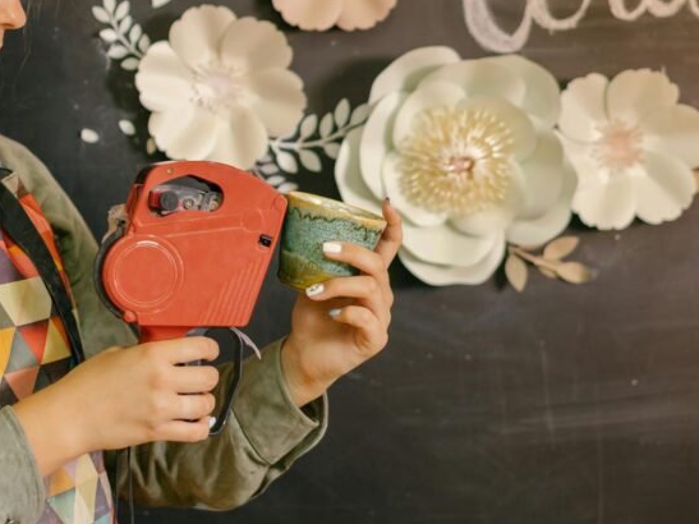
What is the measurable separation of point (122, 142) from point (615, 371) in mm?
727

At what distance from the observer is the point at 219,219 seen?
2.98 feet

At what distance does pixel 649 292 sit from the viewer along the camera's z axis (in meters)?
1.54

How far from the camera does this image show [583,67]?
1.49 meters

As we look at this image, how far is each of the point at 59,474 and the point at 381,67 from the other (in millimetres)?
723

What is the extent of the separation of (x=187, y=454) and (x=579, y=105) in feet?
2.36

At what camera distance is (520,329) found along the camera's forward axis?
152 cm

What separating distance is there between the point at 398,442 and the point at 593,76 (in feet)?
1.79

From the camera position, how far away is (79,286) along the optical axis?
1.11 m

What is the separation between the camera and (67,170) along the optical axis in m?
1.40

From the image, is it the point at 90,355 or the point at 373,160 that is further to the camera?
the point at 373,160

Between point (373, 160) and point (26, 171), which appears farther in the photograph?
point (373, 160)

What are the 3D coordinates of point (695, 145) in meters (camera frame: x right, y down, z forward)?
(0.45, -0.15, 1.50)

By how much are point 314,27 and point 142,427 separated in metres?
0.69

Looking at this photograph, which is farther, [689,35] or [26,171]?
[689,35]

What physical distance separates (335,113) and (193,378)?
626 millimetres

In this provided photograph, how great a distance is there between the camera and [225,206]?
0.91 m

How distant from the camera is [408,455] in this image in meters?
1.51

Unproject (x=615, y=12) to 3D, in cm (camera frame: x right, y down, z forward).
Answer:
(35, -33, 149)

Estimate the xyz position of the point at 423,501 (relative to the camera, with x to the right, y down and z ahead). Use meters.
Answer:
(0.10, 0.32, 1.52)

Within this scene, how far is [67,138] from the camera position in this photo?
55.0 inches
